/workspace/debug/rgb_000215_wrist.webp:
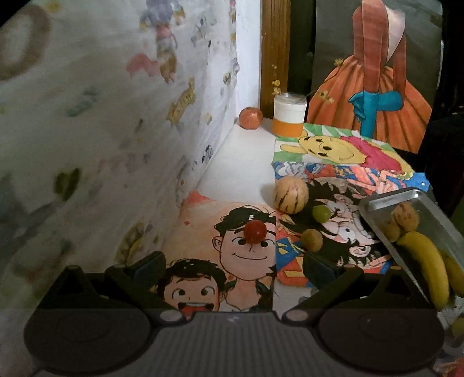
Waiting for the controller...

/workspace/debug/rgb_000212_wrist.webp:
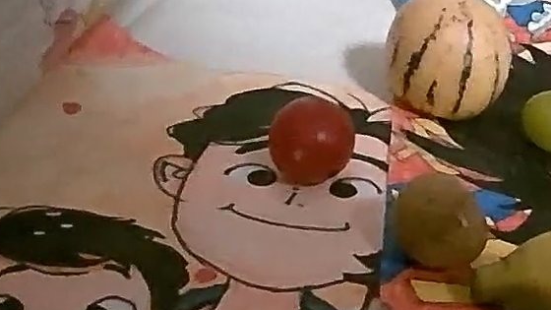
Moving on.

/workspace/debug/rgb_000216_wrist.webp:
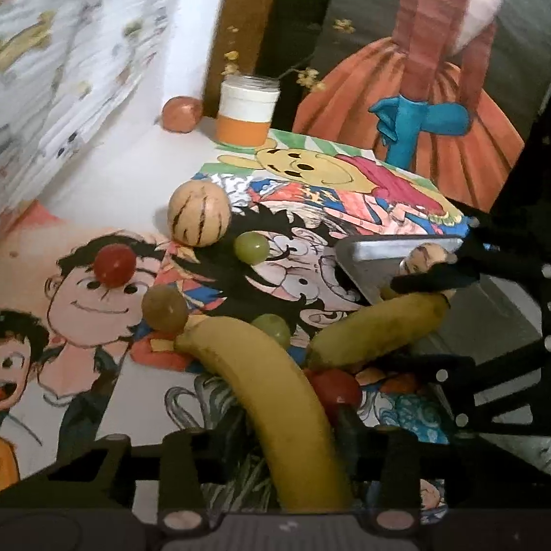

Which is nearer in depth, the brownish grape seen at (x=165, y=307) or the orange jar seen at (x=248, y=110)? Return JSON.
{"estimate": "brownish grape"}
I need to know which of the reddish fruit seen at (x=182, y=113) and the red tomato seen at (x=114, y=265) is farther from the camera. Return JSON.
{"estimate": "reddish fruit"}
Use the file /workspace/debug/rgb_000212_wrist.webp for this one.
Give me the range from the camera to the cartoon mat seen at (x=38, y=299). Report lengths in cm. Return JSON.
{"estimate_cm": 18.4}
